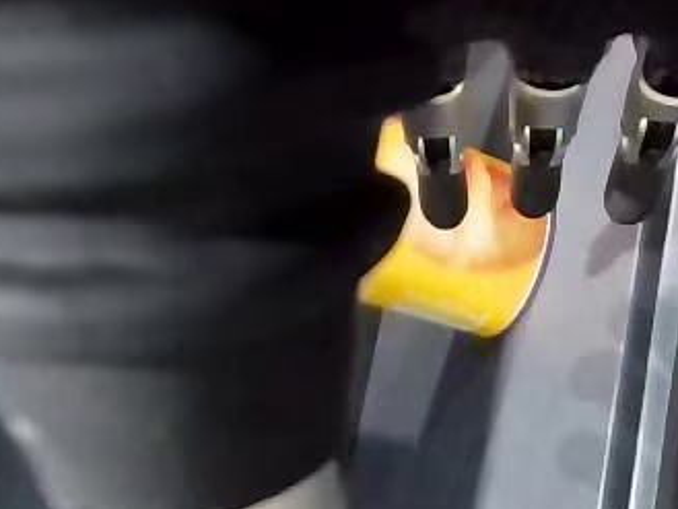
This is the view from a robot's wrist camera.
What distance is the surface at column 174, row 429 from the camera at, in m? about 0.058m
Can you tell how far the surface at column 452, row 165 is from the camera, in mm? about 156mm
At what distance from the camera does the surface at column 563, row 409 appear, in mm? about 215mm
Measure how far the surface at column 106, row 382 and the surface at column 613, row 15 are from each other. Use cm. about 6.5cm
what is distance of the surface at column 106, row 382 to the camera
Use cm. about 5.6cm
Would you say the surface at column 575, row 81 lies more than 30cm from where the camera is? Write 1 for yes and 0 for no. 0
